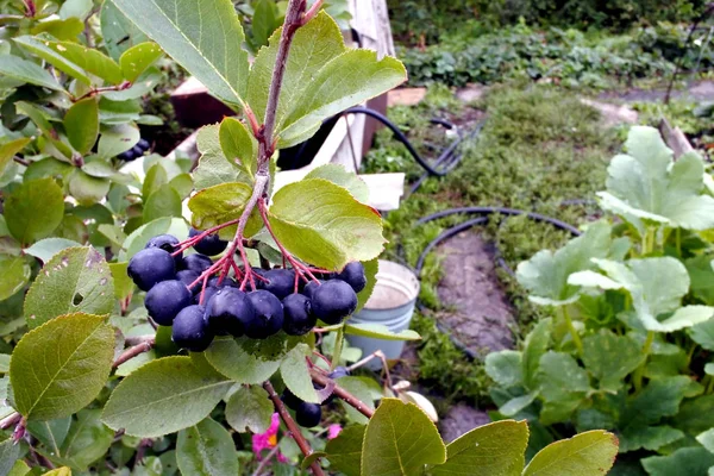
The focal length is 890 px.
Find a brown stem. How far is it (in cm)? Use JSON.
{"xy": [342, 393], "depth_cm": 30.5}
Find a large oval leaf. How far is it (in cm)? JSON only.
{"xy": [61, 365], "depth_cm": 24.0}
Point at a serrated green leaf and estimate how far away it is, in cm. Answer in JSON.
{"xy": [163, 398], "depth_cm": 26.1}
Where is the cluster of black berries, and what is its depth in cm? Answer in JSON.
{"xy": [232, 299], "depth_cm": 24.1}
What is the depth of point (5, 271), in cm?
35.6
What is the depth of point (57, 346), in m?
0.24
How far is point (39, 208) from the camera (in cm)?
36.2
